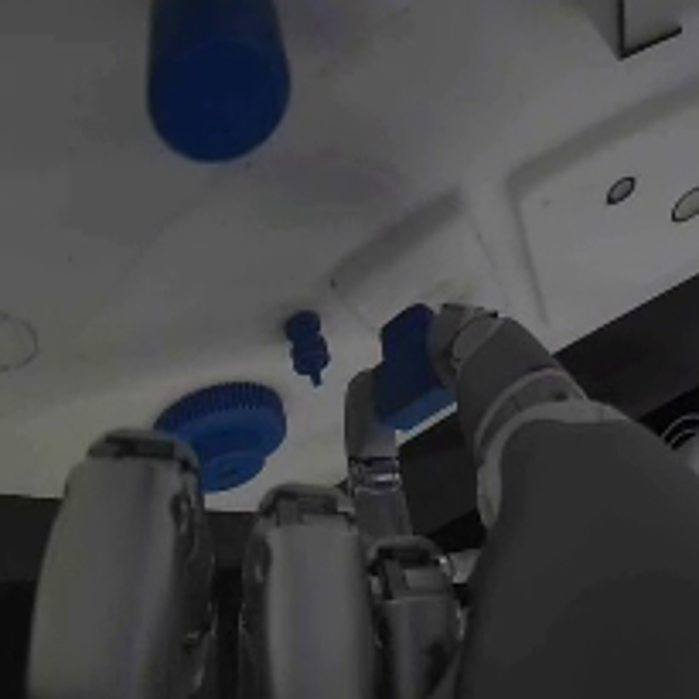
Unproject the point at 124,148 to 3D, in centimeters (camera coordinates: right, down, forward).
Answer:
(-4.7, -3.4, 9.1)

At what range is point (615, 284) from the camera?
0.728 feet

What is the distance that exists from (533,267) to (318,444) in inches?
5.85

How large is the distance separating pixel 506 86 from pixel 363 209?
0.052m

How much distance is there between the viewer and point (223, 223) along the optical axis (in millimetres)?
133

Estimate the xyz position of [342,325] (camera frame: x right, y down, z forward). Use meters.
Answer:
(-0.003, -0.008, 0.192)

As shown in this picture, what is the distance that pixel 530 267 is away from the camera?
0.192 m

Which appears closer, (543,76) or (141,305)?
(543,76)

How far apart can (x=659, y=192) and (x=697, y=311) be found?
21.0cm

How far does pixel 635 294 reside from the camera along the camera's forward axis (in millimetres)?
242

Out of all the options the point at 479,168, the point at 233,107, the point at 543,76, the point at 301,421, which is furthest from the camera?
the point at 301,421

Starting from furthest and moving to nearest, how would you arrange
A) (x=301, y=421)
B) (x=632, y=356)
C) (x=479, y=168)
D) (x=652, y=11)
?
(x=632, y=356) → (x=301, y=421) → (x=479, y=168) → (x=652, y=11)

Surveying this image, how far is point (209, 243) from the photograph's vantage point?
13.7cm

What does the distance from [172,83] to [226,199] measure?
8.0 centimetres

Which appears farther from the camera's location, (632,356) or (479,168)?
(632,356)

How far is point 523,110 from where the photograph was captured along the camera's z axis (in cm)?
12.9

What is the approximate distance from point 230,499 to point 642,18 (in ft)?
0.924

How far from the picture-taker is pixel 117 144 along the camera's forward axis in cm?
9.0

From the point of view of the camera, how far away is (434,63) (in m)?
0.112

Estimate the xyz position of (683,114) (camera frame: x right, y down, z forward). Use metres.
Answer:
(0.110, -0.074, 0.128)

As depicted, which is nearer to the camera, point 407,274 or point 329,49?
point 329,49

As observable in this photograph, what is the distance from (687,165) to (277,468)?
25.1 cm

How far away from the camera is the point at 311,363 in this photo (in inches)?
6.89
